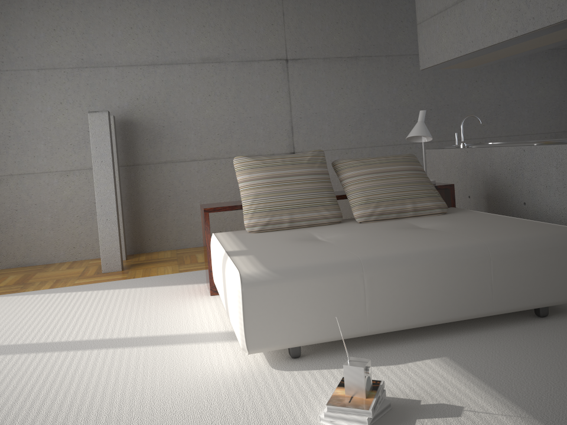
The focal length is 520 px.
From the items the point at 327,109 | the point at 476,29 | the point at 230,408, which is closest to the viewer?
the point at 230,408

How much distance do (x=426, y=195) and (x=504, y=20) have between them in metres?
1.82

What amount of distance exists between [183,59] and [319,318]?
4.55 metres

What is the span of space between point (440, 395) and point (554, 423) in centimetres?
45

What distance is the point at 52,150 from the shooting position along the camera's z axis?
6.15 m

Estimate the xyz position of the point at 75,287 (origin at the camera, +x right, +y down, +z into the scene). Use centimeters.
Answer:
(-195, 70, 496)

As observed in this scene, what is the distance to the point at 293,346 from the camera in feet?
9.31

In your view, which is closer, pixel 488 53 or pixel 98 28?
pixel 488 53

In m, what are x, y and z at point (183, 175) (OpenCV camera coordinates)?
(-1.25, -0.47, 6.52)

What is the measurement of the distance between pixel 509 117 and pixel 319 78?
289 centimetres

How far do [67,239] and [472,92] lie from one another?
5.73 meters

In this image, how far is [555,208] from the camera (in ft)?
14.1

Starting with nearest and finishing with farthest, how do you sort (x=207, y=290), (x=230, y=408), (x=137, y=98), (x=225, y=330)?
1. (x=230, y=408)
2. (x=225, y=330)
3. (x=207, y=290)
4. (x=137, y=98)

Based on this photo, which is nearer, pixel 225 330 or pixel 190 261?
pixel 225 330

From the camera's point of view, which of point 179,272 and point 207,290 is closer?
point 207,290

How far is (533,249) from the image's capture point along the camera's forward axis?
309 cm

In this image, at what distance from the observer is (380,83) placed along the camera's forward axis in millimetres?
6974

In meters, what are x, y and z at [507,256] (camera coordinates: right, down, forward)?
(1.29, 0.25, 3.06)

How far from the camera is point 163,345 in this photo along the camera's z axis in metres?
3.27

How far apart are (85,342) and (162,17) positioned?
169 inches

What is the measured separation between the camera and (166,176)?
6470 mm

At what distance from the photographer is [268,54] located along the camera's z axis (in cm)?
660

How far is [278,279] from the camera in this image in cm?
277
